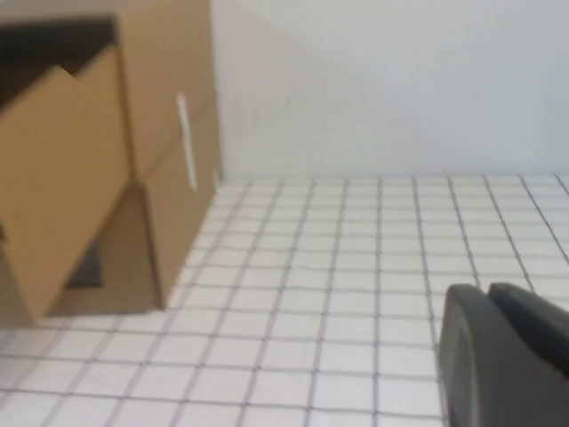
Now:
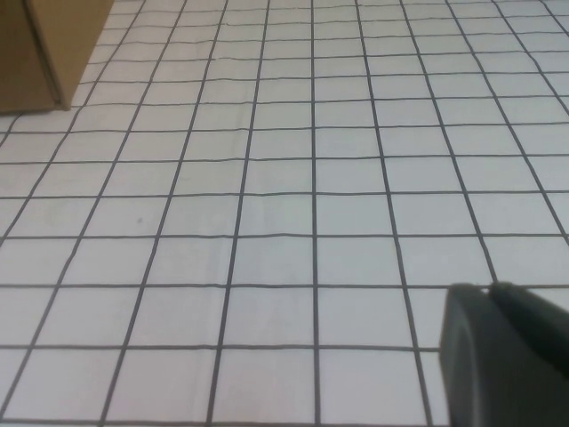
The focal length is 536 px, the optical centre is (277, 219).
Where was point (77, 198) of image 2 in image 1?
[163, 401]
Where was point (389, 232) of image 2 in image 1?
out of view
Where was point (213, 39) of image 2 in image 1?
[292, 248]
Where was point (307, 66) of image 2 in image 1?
[372, 279]
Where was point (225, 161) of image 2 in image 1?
[294, 373]
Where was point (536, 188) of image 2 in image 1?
out of view
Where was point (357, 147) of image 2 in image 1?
[417, 368]
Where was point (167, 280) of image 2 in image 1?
out of view
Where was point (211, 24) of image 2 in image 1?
[290, 233]
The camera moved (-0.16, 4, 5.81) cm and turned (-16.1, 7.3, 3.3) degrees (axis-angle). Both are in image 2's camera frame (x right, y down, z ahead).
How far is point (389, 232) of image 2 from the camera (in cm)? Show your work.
Match in image 1: out of view, so can't triangulate
Estimated depth ≈ 31.3 cm
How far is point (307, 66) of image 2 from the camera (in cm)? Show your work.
Match in image 1: (372, 279)
Lens distortion: small
With the camera's turn undone = (372, 279) rotated by (16.1, -7.3, -3.3) degrees = (302, 124)
Disparity in y = 124 − 66 = 58 px
Pixels from centre = 124 − 219 = -95 px
Depth = (focal length × move down − pixels from centre × move ahead) / disparity = (536 × 4 − (-95) × 5.81) / 58 = (2144 − (-551.95)) / 58 = 2695.95 / 58 = 46.5 cm
